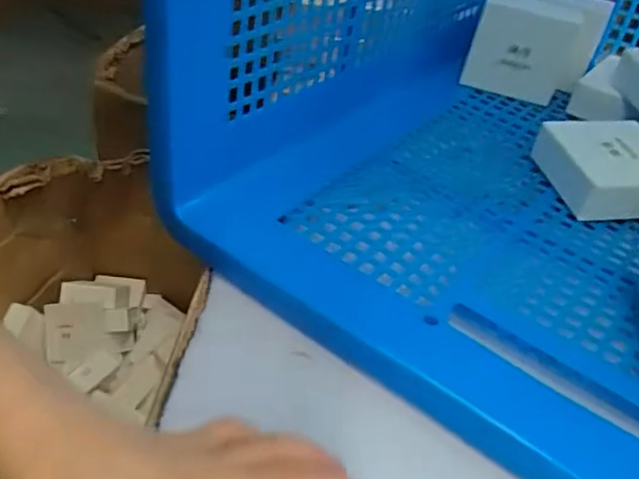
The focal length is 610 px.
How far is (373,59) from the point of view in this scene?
1.762 ft

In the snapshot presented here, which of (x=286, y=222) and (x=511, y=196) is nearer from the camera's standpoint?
(x=286, y=222)

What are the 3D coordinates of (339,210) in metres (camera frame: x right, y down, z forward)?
(0.015, -0.022, 0.451)

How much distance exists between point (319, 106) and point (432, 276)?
7.05 inches

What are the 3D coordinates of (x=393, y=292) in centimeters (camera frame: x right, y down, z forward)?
(4.8, 3.4, 39.6)

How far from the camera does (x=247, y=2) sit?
1.250 feet

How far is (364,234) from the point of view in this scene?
17.17 inches

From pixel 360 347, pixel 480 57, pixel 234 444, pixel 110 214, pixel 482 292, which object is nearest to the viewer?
pixel 234 444

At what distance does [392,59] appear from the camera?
1.843ft

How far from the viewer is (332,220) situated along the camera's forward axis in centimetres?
44.5

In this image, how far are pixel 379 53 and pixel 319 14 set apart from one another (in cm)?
10.9

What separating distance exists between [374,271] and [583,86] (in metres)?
0.347

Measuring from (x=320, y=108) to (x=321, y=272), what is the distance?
16.6 cm

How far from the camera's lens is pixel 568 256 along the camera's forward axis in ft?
1.479

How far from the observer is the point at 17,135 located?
193.4 cm

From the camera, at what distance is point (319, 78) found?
0.487 meters

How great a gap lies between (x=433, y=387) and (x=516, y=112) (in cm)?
36.6

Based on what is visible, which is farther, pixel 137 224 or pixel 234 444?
pixel 137 224

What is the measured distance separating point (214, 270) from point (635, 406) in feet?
0.893

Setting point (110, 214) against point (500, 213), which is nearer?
point (500, 213)

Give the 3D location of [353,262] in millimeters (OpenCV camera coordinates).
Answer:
(23, 15, 417)

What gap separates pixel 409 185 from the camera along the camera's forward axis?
0.489 meters

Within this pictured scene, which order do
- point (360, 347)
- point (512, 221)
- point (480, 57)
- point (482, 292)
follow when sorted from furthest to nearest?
point (480, 57)
point (512, 221)
point (482, 292)
point (360, 347)
